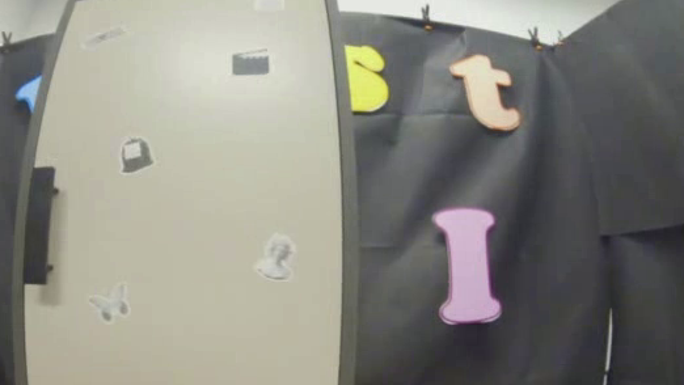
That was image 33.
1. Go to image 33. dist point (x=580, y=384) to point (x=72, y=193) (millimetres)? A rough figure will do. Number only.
1299
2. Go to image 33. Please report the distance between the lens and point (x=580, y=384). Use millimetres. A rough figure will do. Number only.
958
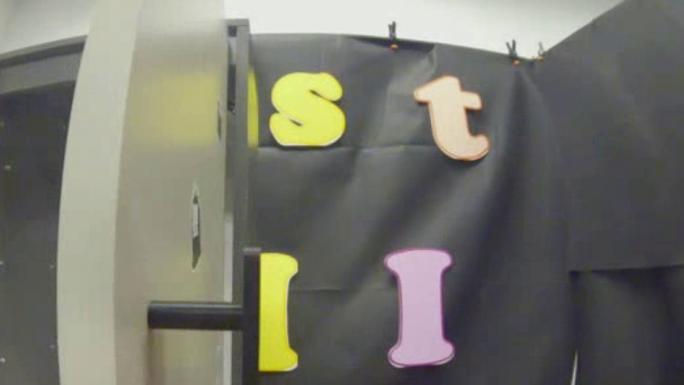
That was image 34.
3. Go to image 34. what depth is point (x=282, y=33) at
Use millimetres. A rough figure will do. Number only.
1234
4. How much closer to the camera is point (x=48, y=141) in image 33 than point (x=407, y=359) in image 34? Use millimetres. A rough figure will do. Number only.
480
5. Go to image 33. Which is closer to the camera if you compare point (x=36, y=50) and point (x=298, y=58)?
point (x=298, y=58)
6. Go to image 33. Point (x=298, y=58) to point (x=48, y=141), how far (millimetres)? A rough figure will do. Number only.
329
